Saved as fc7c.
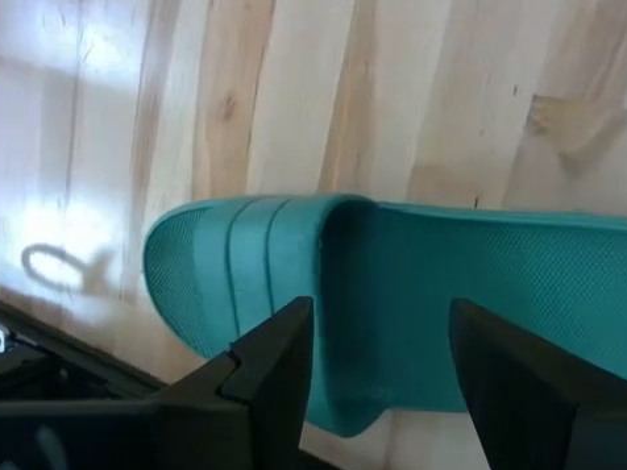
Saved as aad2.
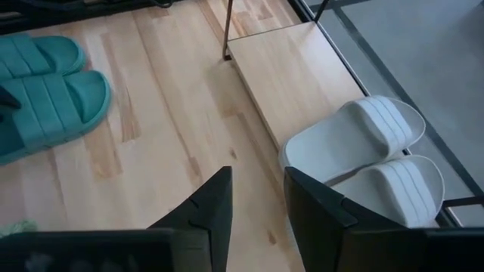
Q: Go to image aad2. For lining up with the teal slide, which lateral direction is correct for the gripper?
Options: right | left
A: left
